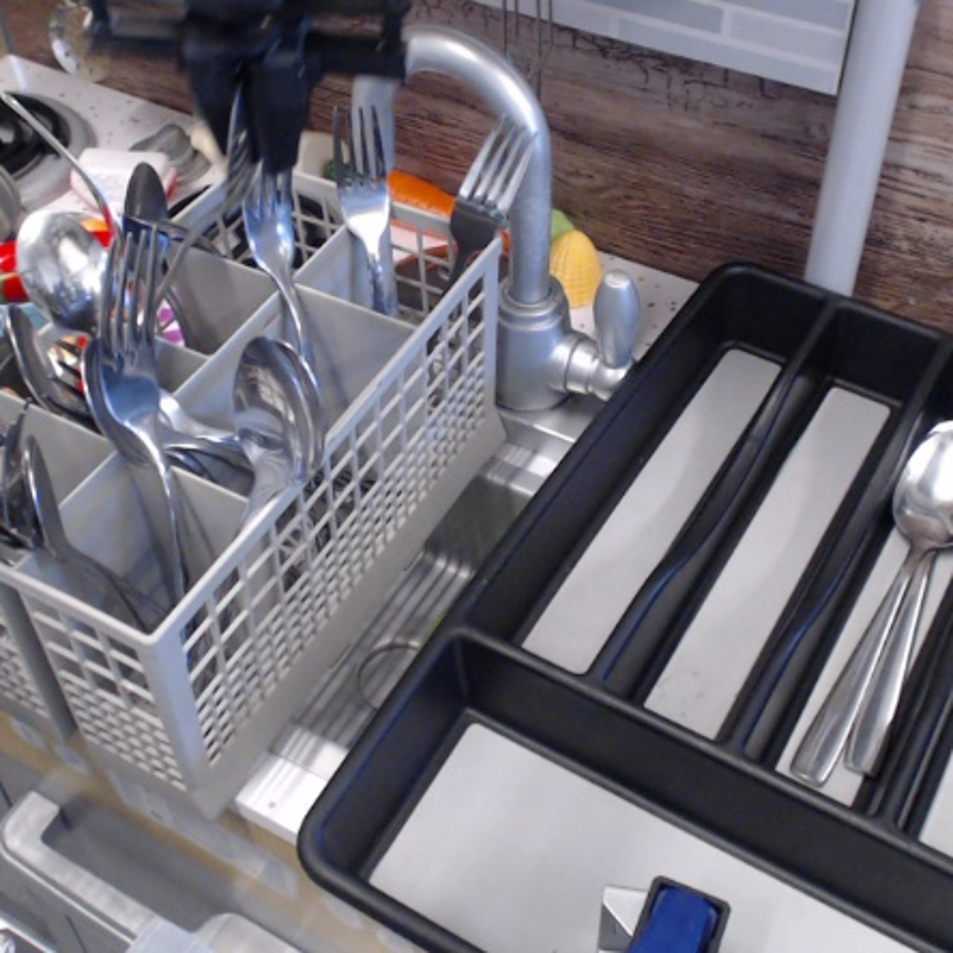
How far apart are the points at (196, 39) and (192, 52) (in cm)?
0.4
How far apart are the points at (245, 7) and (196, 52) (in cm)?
2.4
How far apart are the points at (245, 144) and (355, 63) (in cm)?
5.5
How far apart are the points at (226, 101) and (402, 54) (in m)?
0.06
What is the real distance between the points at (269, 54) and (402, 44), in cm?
4.2
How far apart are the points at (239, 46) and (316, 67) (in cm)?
2.5
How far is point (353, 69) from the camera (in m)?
0.41
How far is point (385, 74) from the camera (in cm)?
41.4
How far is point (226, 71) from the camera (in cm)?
40.9
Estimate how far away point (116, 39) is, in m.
0.41
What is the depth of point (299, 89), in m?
0.41
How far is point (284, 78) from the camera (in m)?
0.41
